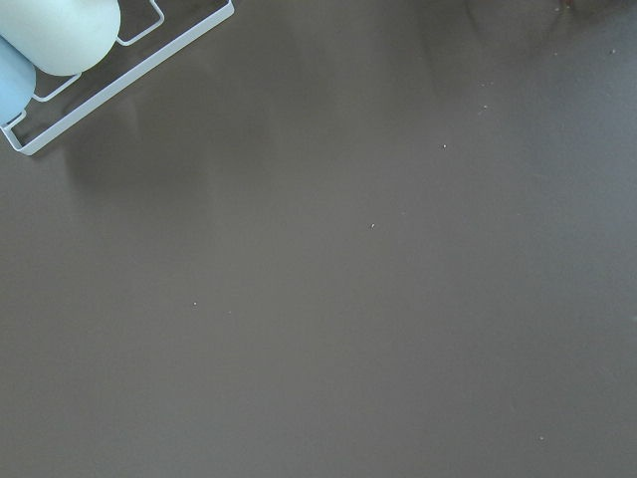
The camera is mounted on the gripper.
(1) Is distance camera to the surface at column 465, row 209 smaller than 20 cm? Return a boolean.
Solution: false
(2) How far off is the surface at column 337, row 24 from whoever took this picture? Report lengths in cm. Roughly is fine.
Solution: 41 cm
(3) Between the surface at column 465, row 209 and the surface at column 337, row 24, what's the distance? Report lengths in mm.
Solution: 197 mm
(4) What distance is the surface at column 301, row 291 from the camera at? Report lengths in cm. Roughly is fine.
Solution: 39 cm
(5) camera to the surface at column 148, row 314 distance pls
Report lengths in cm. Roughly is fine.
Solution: 39 cm
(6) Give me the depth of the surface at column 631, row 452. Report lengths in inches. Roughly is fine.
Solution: 14 in
